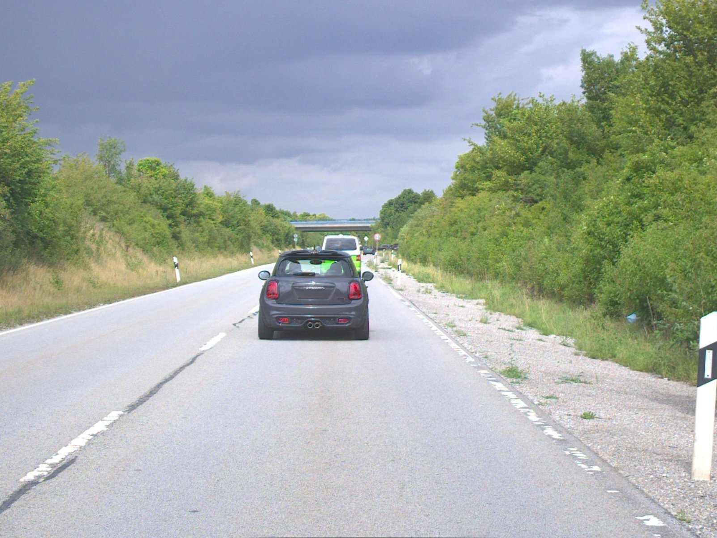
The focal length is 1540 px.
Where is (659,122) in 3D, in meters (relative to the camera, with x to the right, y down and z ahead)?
(7.63, -3.69, 38.97)

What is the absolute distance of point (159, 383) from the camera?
16310 millimetres

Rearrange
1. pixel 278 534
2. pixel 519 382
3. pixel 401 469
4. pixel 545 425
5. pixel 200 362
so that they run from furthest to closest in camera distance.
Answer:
pixel 200 362, pixel 519 382, pixel 545 425, pixel 401 469, pixel 278 534

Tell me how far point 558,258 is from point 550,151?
19292mm

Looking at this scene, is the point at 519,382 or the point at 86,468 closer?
the point at 86,468

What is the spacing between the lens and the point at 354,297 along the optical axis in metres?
22.7

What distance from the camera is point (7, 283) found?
41964 mm

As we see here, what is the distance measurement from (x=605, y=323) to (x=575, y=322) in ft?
5.22

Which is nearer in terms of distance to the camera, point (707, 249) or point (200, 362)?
point (200, 362)

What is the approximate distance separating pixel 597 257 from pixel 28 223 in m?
20.5

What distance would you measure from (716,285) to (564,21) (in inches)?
365

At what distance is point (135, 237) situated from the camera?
76583mm

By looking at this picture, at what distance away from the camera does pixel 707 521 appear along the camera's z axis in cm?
856

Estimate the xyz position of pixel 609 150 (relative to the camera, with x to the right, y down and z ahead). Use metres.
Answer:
(8.41, -3.94, 51.42)

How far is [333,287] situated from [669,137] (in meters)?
18.8

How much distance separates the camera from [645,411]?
14.3 metres

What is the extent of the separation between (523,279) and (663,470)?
1598 inches

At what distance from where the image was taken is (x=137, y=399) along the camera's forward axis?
14.6m

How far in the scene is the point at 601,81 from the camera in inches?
2066

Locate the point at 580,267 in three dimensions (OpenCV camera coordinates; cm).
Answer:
(510, -2, 3530)

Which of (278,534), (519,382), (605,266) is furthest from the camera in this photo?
(605,266)

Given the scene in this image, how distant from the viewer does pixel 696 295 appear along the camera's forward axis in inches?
816

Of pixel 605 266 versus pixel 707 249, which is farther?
pixel 605 266
